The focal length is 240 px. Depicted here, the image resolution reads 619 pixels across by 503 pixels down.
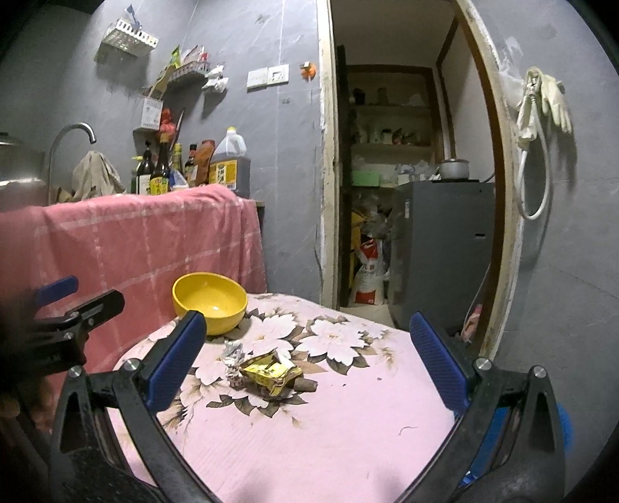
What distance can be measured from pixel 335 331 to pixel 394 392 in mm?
154

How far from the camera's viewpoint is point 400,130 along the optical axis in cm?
178.8

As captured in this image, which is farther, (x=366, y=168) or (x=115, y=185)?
(x=366, y=168)

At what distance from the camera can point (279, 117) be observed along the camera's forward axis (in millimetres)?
764

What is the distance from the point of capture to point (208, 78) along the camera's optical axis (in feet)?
2.487

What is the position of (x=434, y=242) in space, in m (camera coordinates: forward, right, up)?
(1.033, 0.626, 0.016)

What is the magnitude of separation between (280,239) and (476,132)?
1370 millimetres

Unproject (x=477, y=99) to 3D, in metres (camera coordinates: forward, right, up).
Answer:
(0.948, 1.047, 0.893)

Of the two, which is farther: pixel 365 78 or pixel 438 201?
pixel 365 78

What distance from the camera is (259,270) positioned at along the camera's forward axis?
74.9 cm

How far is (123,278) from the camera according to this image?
0.955ft

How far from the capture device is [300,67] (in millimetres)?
711

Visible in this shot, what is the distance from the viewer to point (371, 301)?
166.6cm

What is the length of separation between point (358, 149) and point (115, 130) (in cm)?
181.4

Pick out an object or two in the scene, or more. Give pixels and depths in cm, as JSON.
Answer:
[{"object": "doorway", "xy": [499, 163], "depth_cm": 65.8}, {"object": "crumpled yellow wrapper", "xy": [269, 373], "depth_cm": 25.5}]

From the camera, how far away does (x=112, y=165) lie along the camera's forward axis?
60.2cm

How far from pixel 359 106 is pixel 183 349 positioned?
87.08 inches
